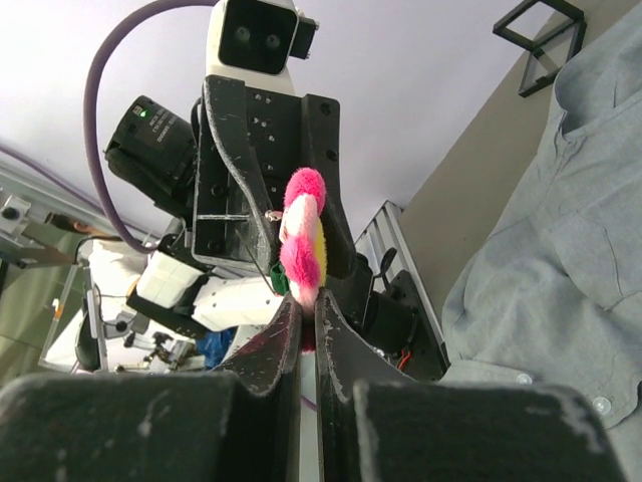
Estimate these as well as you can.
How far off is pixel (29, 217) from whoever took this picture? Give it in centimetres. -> 70.4
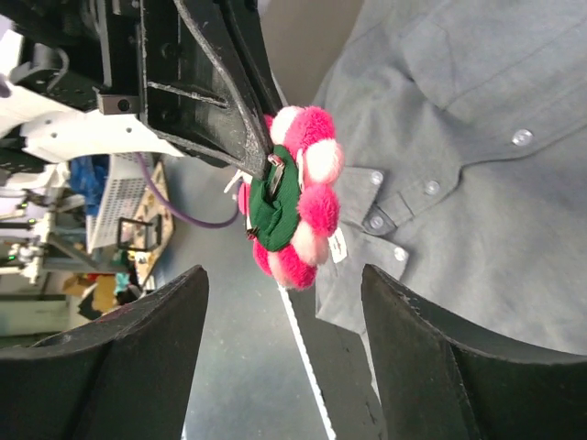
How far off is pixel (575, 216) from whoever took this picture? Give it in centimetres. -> 20.8
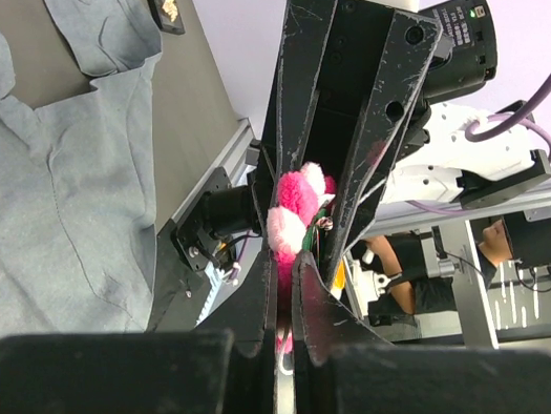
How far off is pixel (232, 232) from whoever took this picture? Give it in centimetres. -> 55.7
